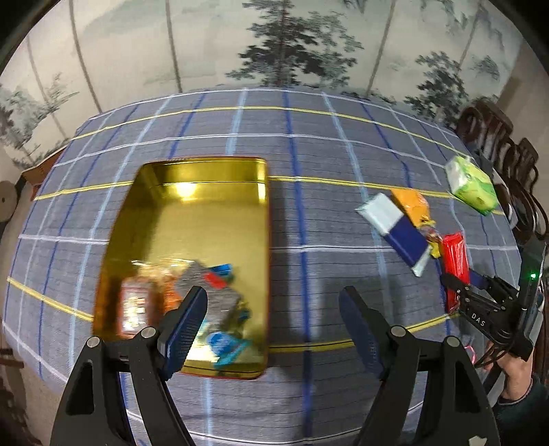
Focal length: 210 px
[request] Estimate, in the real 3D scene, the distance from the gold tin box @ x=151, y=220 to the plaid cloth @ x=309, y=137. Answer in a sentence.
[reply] In the real scene, the gold tin box @ x=151, y=220 and the plaid cloth @ x=309, y=137 are separated by 29.3 centimeters, point to point.
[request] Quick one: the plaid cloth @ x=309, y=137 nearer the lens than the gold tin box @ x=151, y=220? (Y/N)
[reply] N
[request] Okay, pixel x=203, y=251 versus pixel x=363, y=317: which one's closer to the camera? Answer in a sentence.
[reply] Of pixel x=203, y=251 and pixel x=363, y=317, the shallower in depth is pixel x=363, y=317.
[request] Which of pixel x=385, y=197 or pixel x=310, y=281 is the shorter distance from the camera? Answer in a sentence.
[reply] Of pixel x=385, y=197 and pixel x=310, y=281, the camera is closer to pixel x=310, y=281.
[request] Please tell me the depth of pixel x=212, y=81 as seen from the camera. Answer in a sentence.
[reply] The range from the camera to pixel x=212, y=81 is 78.7 centimeters.
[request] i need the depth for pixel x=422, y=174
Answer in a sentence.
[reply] The distance from the camera to pixel x=422, y=174 comes out to 33.4 centimeters.
